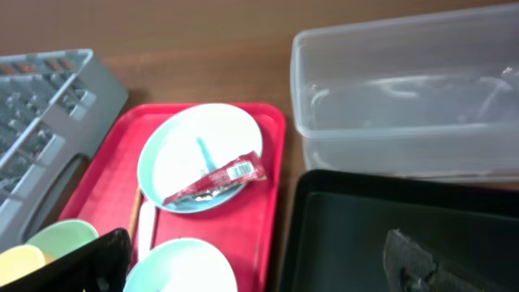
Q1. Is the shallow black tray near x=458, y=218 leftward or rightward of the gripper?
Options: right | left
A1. right

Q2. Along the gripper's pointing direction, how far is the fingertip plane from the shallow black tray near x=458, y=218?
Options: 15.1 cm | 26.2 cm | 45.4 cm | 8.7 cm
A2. 15.1 cm

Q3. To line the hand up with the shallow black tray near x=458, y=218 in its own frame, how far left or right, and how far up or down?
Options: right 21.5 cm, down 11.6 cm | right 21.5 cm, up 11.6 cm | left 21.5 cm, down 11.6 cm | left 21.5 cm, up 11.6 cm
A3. right 21.5 cm, down 11.6 cm

